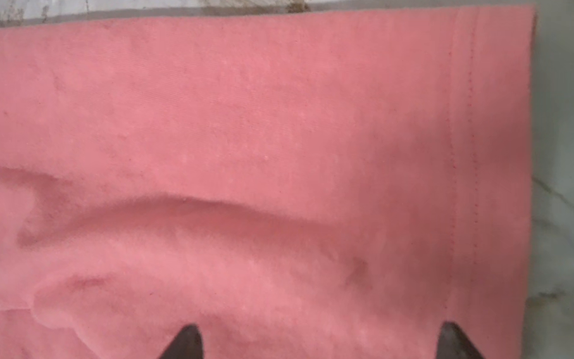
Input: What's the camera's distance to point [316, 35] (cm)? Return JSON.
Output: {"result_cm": 14.7}
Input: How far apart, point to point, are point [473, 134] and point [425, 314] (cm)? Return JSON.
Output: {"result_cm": 5.1}
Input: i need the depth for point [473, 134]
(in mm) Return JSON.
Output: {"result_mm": 122}
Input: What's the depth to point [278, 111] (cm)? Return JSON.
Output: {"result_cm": 15.7}
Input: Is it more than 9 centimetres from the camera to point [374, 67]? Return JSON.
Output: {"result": true}
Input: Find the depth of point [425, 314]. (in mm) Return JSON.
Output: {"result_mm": 129}
